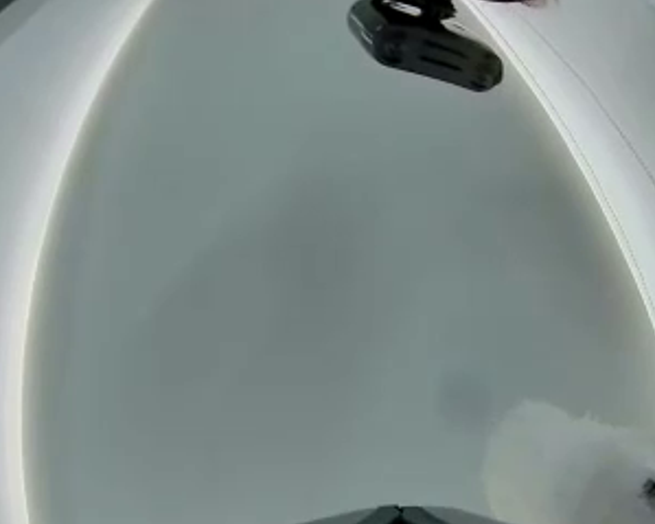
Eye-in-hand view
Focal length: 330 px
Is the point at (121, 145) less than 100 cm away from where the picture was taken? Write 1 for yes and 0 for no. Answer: 1
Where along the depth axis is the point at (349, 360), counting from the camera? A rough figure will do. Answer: 30 cm.
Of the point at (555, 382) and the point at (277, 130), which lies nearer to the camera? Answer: The point at (555, 382).
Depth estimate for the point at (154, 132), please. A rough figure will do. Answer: 53 cm.
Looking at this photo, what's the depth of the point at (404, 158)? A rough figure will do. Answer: 41 cm.
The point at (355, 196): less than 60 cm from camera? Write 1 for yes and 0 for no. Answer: 1
